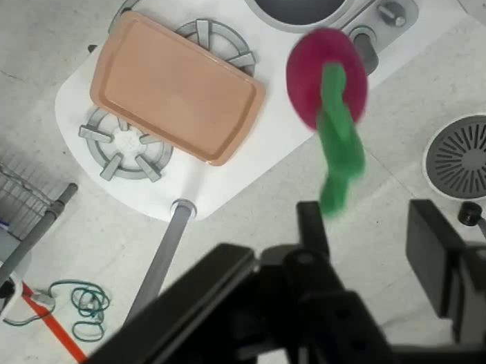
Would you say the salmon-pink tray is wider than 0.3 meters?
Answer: no
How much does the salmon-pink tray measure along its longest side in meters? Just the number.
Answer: 0.227
